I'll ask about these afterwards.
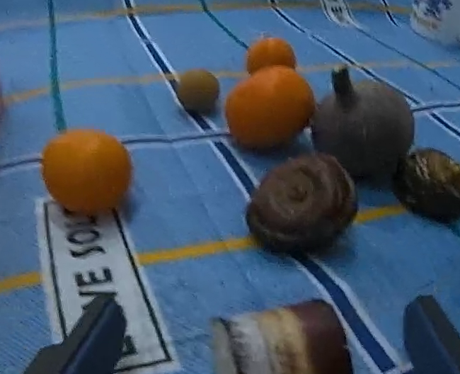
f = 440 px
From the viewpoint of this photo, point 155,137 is 22.7 centimeters away.
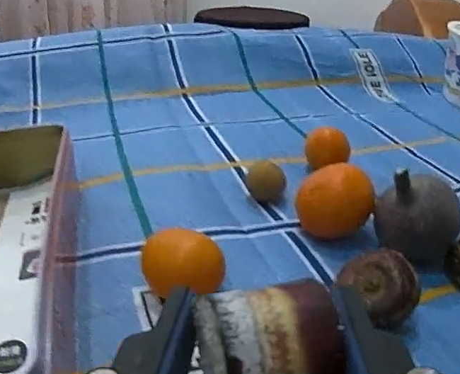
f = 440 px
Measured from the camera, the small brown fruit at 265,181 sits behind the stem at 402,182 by 6.5 centimeters.
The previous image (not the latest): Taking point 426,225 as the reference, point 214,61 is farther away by 13.2 centimeters.
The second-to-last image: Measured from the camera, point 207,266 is 15.7 centimeters away.
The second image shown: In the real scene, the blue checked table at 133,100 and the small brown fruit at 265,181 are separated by 21.2 centimeters, point to point.
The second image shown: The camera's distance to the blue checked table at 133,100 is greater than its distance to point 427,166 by 10.0 centimeters.
